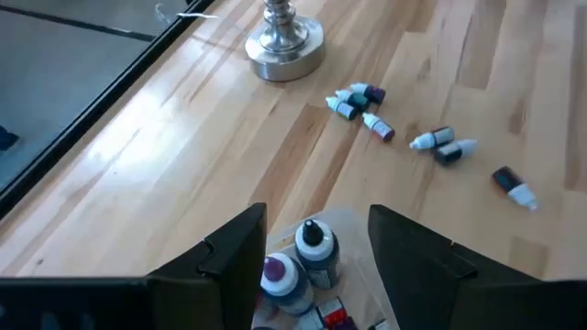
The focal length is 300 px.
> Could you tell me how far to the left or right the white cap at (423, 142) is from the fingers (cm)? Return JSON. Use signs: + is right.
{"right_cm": 13.7}
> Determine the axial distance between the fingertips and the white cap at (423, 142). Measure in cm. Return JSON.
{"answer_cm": 23.7}
